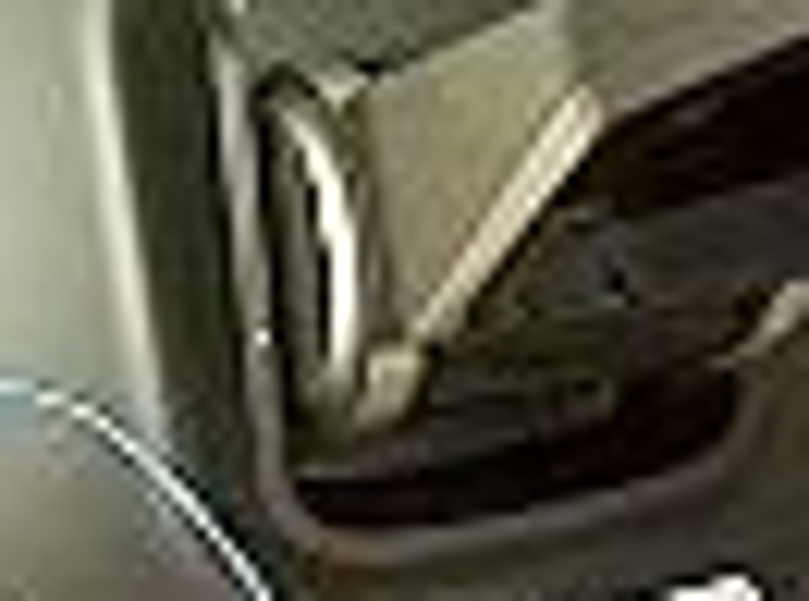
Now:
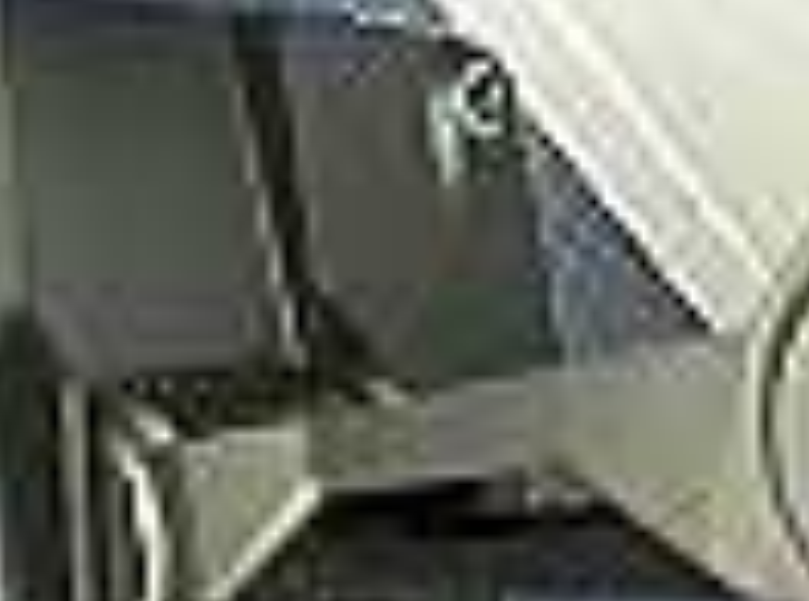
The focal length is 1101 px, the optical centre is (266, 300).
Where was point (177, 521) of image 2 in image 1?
[376, 213]
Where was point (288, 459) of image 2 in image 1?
[533, 74]
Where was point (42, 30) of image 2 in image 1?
out of view
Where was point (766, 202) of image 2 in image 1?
out of view
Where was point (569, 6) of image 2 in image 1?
out of view
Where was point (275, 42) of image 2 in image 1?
out of view
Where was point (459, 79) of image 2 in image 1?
out of view
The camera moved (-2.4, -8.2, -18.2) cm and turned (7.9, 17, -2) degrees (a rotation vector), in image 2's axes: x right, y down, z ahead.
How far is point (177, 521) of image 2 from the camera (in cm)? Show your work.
In image 1: (376, 213)
Lens distortion: small
Corrected for the turn = (376, 213) rotated by (-7.9, -17, 2) degrees = (46, 364)
Parallax in y = 364 - 521 = -157 px
Pixels from centre = 364 - 300 = 64 px
Depth = (focal length · move down - pixels from centre · move ahead) / parallax = (1101 · (-8.2) - 64 · (-18.2)) / (-157) = (-9028.2 - (-1164.8)) / (-157) = -7863.4 / (-157) = 50.1 cm
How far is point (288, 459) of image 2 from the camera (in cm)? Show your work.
In image 1: (533, 74)
Lens distortion: small
Corrected for the turn = (533, 74) rotated by (-7.9, -17, 2) degrees = (204, 237)
Parallax in y = 237 - 459 = -222 px
Pixels from centre = 237 - 300 = -63 px
Depth = (focal length · move down - pixels from centre · move ahead) / parallax = (1101 · (-8.2) - (-63) · (-18.2)) / (-222) = (-9028.2 - 1146.6) / (-222) = -10174.8 / (-222) = 45.8 cm
